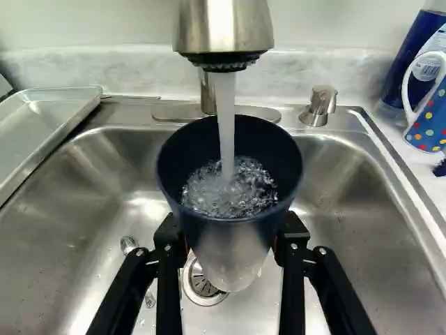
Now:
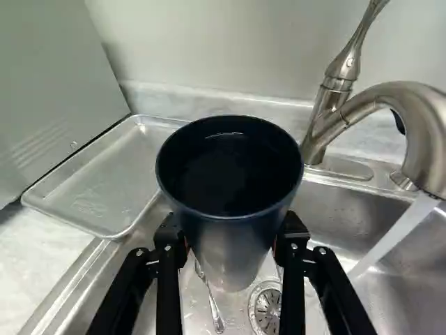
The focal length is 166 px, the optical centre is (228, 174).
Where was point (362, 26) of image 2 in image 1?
out of view
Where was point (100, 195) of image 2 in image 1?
out of view
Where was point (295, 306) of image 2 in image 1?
on the gripper
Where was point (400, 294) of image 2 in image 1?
[325, 231]
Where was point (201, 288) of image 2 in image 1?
hidden
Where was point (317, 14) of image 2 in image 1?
out of view
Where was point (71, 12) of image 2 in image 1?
out of view
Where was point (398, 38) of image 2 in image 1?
out of view
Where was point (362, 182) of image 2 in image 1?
hidden
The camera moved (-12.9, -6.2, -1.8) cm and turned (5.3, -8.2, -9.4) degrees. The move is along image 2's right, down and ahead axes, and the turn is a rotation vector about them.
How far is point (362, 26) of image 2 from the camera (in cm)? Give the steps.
Same point in image 1: out of view, so can't triangulate
Depth by eye ≈ 18.0 cm
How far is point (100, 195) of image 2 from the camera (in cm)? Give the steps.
Same point in image 1: out of view, so can't triangulate
Depth by eye ≈ 30.1 cm
